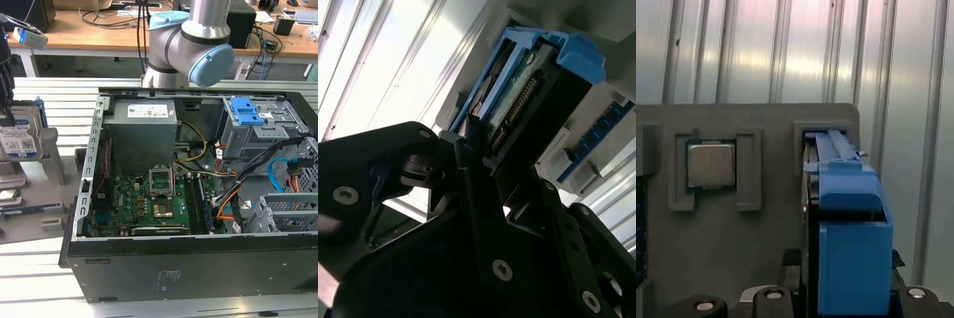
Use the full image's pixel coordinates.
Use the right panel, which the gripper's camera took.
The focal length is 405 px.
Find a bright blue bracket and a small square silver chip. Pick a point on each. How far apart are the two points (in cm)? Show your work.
Bright blue bracket: pixel (847, 255), depth ~ 11.2 cm
Small square silver chip: pixel (711, 165), depth ~ 28.3 cm
Difference across the image ~ 8.0 cm
Depth difference = 28.3 - 11.2 = 17.1 cm
Distance = sqrt(difference across the image**2 + depth difference**2) = sqrt(8.0**2 + 17.1**2) = 18.9 cm
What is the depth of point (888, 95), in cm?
30.5
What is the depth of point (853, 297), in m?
0.113
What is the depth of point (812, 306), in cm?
11.8
